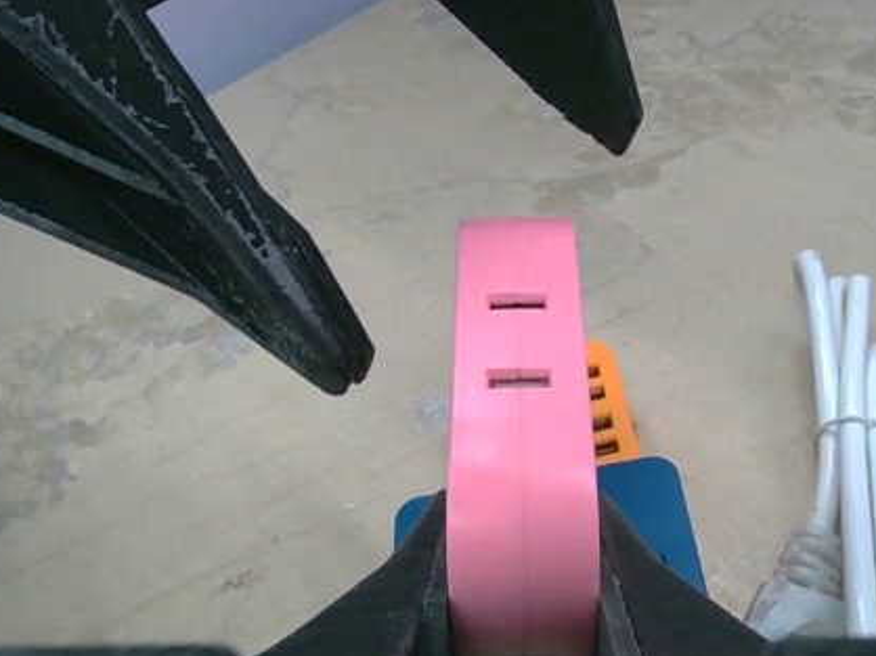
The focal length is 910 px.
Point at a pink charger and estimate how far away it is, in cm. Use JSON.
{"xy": [524, 537], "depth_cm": 9.6}
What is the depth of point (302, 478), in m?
0.324
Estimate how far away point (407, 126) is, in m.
0.485
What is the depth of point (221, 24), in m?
0.573
